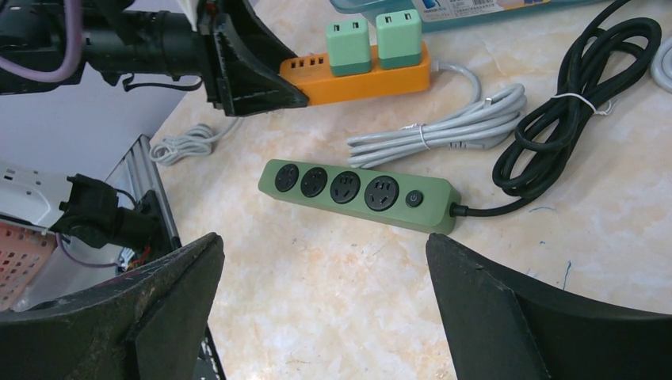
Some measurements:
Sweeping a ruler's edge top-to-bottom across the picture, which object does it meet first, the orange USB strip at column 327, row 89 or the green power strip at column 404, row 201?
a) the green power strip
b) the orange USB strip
b

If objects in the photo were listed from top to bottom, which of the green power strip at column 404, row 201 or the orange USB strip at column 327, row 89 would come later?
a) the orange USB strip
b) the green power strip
b

